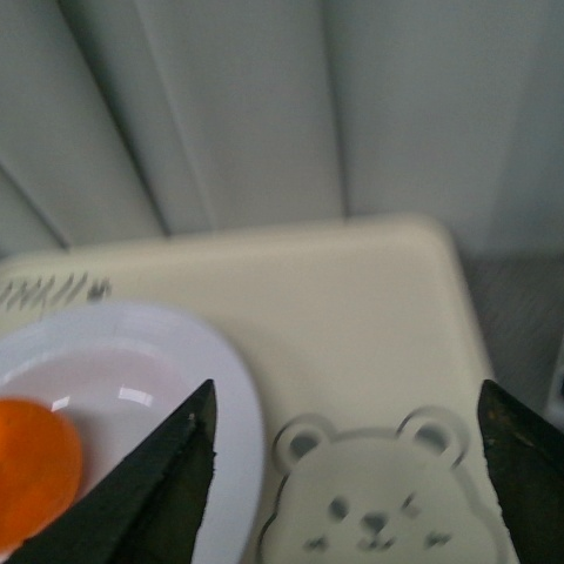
> If the wrist camera were remounted upside down, on which side of the gripper would the orange at pixel column 2, row 458 show up in its photos, right or left?
A: left B: right
B
> Which direction, right or left, would a camera pan that heads toward the orange at pixel column 2, row 458?
A: right B: left
B
